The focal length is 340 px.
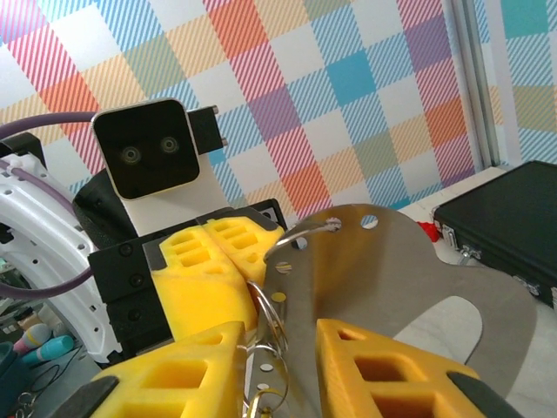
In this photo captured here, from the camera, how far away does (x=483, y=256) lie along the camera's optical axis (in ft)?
1.597

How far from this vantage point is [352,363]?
0.067m

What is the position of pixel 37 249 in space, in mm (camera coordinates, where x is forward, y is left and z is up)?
(373, 260, -43)

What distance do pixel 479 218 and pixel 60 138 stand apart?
0.758 m

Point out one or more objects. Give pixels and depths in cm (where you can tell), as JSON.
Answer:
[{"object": "keyring", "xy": [271, 319]}, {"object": "black case", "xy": [505, 226], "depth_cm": 47.1}, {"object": "plate", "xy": [392, 279]}, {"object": "small red tag", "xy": [425, 229]}]

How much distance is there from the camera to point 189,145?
0.170 meters

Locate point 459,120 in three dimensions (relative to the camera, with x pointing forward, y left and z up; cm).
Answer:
(77.2, -42.2, 20.4)

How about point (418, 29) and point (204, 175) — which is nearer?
point (204, 175)

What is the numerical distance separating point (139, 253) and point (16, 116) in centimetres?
67.2

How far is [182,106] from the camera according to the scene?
16.2cm

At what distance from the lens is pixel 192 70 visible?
0.656 m

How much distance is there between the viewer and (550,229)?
0.432 metres

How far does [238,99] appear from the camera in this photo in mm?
686

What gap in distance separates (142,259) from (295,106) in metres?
0.605

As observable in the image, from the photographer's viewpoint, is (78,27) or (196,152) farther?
(78,27)

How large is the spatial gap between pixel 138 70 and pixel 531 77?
0.722m

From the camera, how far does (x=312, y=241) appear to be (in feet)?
0.304

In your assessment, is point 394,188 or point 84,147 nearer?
point 84,147
